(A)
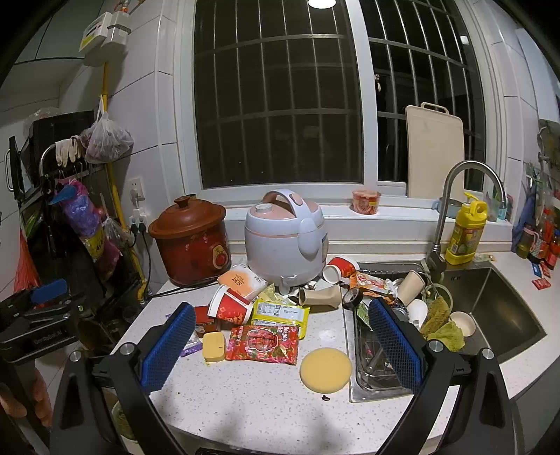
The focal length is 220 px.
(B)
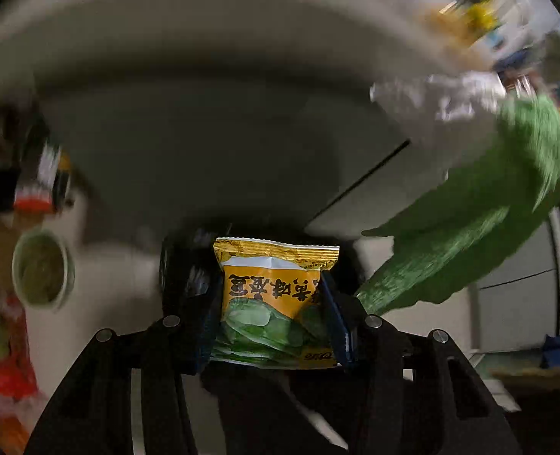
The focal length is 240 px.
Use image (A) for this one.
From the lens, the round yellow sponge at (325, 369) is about 309 millimeters away.
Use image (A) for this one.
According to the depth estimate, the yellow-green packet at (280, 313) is 427 millimeters from the camera.
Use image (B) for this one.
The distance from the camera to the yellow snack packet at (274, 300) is 95 millimeters.
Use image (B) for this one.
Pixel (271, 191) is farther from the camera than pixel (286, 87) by 201 millimeters.
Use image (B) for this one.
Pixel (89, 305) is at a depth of 579 millimeters.
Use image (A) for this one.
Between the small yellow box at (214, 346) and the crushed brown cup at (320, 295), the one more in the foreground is the small yellow box.
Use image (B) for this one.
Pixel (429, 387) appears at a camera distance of 48 millimeters.
